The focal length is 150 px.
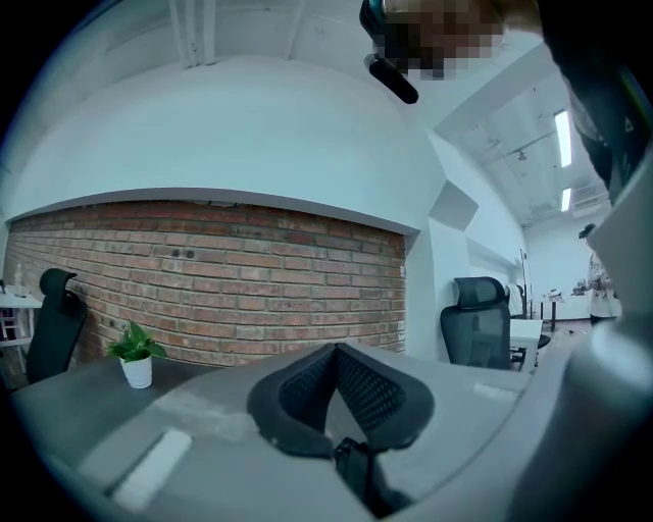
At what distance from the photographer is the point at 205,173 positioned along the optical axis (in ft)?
1.416

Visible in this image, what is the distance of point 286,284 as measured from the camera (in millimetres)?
605

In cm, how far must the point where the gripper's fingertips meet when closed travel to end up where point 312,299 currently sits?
53.3

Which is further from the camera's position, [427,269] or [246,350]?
[427,269]

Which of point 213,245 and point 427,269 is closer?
point 213,245

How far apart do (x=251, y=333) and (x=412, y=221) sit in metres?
0.893

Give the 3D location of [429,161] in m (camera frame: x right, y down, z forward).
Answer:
(0.539, -0.542, 0.645)

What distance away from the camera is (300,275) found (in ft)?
2.064

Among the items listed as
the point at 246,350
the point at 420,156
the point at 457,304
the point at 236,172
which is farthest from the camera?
the point at 420,156

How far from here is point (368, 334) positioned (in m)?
0.683

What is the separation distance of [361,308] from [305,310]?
262 millimetres

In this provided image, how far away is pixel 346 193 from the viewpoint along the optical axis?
1.980ft

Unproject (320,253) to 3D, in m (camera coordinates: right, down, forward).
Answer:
(-0.030, -0.042, 0.673)

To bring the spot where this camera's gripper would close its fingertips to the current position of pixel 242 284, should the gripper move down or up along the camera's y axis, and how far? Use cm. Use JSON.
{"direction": "down", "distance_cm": 3.2}

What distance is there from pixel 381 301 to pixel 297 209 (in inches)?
22.88

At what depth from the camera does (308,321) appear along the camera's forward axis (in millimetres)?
609

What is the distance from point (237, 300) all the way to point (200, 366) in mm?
310

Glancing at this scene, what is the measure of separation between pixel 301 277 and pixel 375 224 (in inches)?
16.81

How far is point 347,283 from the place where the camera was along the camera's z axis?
0.690m

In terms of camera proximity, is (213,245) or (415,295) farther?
(415,295)

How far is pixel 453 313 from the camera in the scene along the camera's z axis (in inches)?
21.60

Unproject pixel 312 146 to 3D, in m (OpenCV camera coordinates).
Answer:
(-0.067, -0.522, 0.588)

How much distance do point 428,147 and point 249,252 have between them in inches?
41.33

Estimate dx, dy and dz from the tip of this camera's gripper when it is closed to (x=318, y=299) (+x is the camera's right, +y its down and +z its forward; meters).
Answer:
(-0.046, 0.100, 0.528)

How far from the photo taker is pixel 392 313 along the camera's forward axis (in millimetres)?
743

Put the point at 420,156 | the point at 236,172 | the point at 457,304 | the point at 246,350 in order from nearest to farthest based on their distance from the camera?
1. the point at 236,172
2. the point at 246,350
3. the point at 457,304
4. the point at 420,156

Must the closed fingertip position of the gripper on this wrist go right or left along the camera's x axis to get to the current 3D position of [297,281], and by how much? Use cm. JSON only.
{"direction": "left", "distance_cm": 13.3}
